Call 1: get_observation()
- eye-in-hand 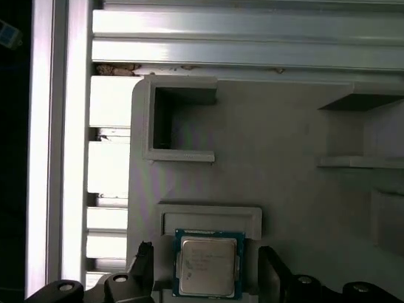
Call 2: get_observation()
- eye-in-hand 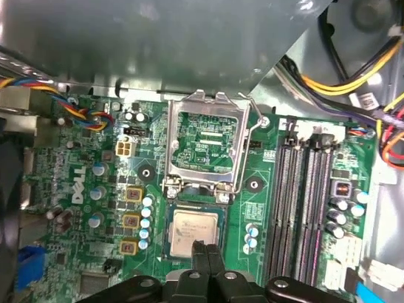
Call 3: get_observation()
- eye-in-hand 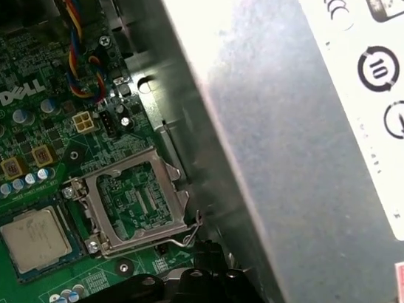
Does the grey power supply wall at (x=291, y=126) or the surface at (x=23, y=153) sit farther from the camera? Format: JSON {"value": "surface at (x=23, y=153)"}
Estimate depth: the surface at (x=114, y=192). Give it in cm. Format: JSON {"value_cm": 17.7}
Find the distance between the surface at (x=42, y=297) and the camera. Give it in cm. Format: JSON {"value_cm": 17.0}
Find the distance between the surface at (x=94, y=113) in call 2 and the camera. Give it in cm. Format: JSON {"value_cm": 17.1}
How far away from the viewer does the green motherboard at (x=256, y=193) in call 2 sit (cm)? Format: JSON {"value_cm": 20.2}
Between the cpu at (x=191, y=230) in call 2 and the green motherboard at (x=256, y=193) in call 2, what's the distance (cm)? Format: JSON {"value_cm": 5.1}
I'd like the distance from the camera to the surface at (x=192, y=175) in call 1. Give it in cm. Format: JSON {"value_cm": 16.9}
